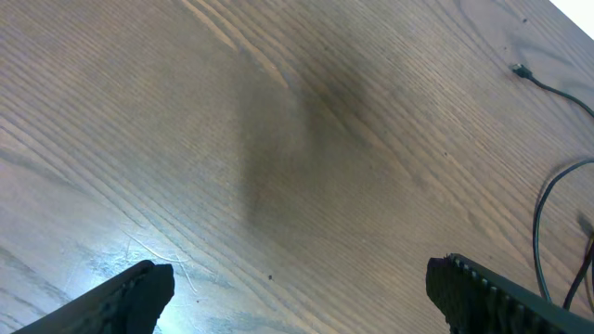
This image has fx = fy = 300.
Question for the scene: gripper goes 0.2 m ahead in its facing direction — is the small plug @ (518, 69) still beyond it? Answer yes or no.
Yes

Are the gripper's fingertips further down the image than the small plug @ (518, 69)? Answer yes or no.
Yes

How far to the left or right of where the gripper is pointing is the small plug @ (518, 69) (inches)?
10.9 to the right

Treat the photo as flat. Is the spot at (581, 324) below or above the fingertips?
Below

